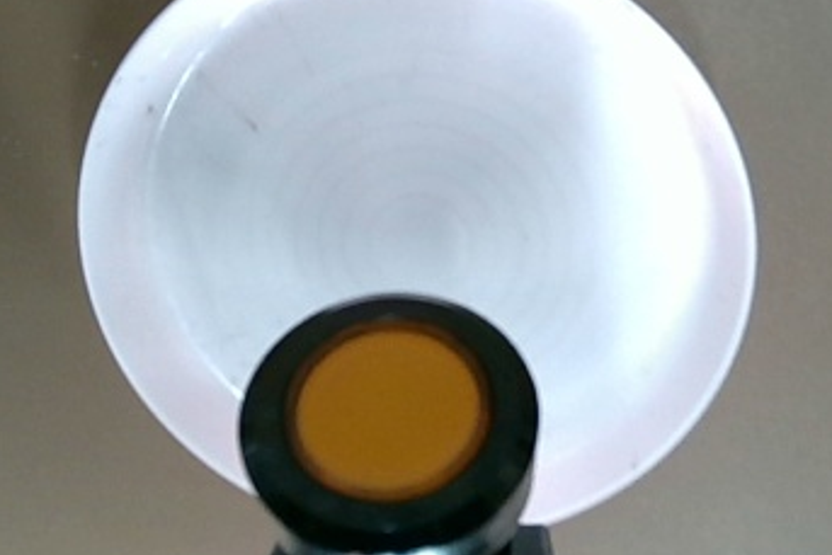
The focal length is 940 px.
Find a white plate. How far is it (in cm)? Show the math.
Pixel: (389, 105)
Opposite edges: (84, 177), (754, 252)
Size in pixels = √((754 − 84)² + (252 − 177)²) = 674 px
Real size ≈ 18.3 cm
Depth = focal length × real size ÷ size in pixels = 940 × 18.3 ÷ 674 = 25.5 cm
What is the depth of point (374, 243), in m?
0.271
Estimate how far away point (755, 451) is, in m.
0.296
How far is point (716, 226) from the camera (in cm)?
25.5
